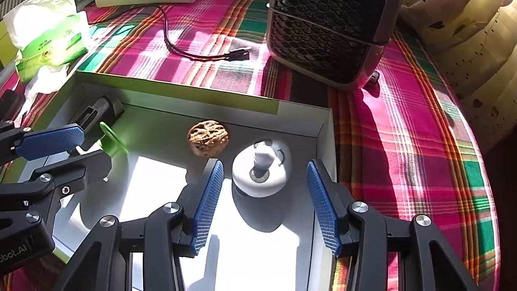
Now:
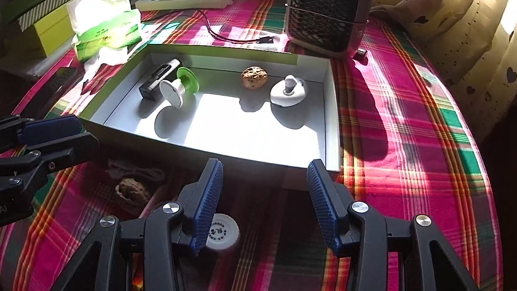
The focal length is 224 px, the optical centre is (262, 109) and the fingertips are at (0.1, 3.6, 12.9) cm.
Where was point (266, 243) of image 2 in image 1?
out of view
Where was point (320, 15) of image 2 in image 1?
[319, 27]
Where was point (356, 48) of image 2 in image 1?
[369, 74]
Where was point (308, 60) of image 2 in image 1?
[296, 109]
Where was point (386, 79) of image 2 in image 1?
[403, 121]
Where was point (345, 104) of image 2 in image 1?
[347, 176]
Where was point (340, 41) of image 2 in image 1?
[347, 69]
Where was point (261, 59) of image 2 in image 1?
[223, 103]
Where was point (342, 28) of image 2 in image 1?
[352, 50]
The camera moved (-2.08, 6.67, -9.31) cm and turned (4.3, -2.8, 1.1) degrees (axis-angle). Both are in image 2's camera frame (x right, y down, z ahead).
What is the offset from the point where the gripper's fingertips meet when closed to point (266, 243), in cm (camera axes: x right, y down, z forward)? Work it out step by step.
Match in image 1: out of view, so can't triangulate
Depth by eye ≈ 13.8 cm
Right of the camera ≈ 0.3 cm
Down from the camera ≈ 9.5 cm
Offset = (right, down, depth) − fingertips = (0.3, 9.5, 13.8) − (0.1, 3.6, 12.9) = (0.2, 5.9, 0.9) cm
Between the fingers? no
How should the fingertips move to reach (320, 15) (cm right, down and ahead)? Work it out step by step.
Match in image 1: (319, 27)
Lens distortion: too large to triangulate
Depth by eye ≈ 27.0 cm
Right of the camera ≈ 7.7 cm
Down from the camera ≈ -12.3 cm
Offset = (right, down, depth) − fingertips = (7.7, -12.3, 27.0) − (0.1, 3.6, 12.9) = (7.6, -15.9, 14.1) cm
Between the fingers? no
